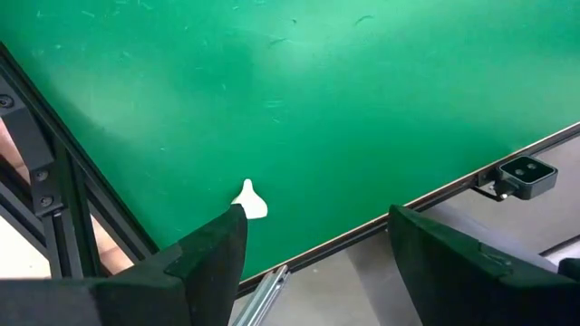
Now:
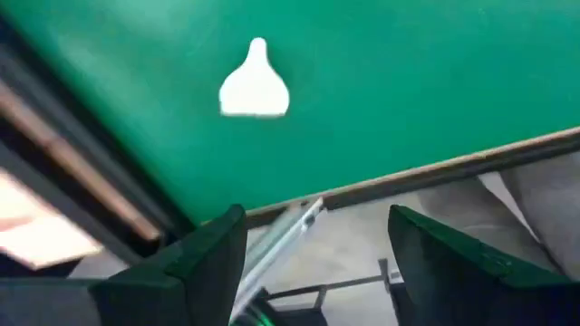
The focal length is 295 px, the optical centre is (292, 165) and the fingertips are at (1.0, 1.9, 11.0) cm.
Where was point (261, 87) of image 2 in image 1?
[252, 204]
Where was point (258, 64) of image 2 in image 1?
[249, 192]
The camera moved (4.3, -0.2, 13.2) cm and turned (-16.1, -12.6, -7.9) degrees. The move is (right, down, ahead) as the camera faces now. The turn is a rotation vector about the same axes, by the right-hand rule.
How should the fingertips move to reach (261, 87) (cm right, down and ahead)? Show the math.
Match in image 1: (252, 204)
Lens distortion: small
With the camera's turn undone = (252, 204) rotated by (16.1, 12.6, 7.9) degrees = (318, 119)
Disparity in x = 318 - 261 = 57 px
Pixels from centre = 318 - 292 = 26 px
Depth = (focal length * move right - pixels from centre * move ahead) / disparity = (295 * 4.3 - 26 * 13.2) / 57 = (1268.5 - 343.2) / 57 = 925.3 / 57 = 16.2 cm
Right of the camera = (x - centre x) * depth / focal length = (261 - 292) * 16.2 / 295 = -1.7 cm
Down from the camera = (y - centre y) * depth / focal length = (87 - 165) * 16.2 / 295 = -4.3 cm
Offset = (right, down, depth) - fingertips = (-1.7, -4.3, 16.2) - (1.0, 1.9, 11.0) = (-2.7, -6.2, 5.2) cm
Would closing now pinch that exact spot? no
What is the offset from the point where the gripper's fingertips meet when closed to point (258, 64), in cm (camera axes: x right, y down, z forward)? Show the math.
Match in image 1: (249, 192)
Lens distortion: small
With the camera's turn undone = (249, 192) rotated by (16.1, 12.6, 7.9) degrees = (317, 107)
Disparity in x = 317 - 258 = 59 px
Pixels from centre = 317 - 292 = 25 px
Depth = (focal length * move right - pixels from centre * move ahead) / disparity = (295 * 4.3 - 25 * 13.2) / 59 = (1268.5 - 330) / 59 = 938.5 / 59 = 15.9 cm
Right of the camera = (x - centre x) * depth / focal length = (258 - 292) * 15.9 / 295 = -1.8 cm
Down from the camera = (y - centre y) * depth / focal length = (64 - 165) * 15.9 / 295 = -5.4 cm
Offset = (right, down, depth) - fingertips = (-1.8, -5.4, 15.9) - (1.0, 1.9, 11.0) = (-2.8, -7.3, 4.9) cm
Would closing now pinch that exact spot? no
